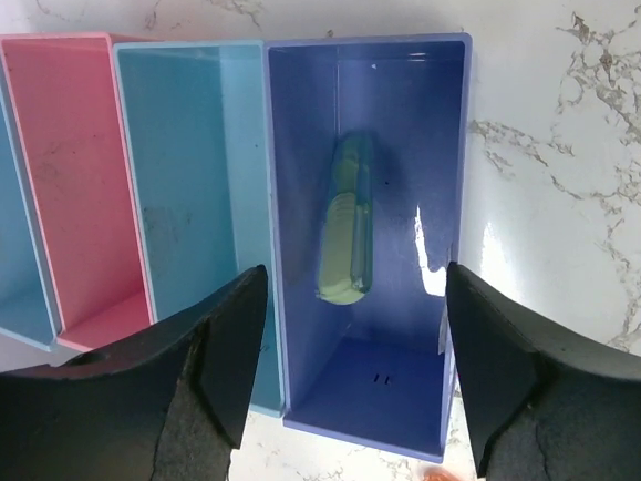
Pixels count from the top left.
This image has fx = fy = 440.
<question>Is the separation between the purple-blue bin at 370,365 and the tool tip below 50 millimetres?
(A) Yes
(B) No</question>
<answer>(B)</answer>
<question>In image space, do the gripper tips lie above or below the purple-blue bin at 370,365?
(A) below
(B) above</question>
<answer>(B)</answer>
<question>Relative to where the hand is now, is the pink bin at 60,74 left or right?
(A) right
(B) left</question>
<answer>(B)</answer>
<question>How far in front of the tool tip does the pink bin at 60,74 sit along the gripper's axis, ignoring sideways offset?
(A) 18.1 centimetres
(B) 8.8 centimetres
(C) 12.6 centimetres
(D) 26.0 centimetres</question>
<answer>(C)</answer>
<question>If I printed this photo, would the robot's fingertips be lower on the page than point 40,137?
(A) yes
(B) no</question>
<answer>(A)</answer>
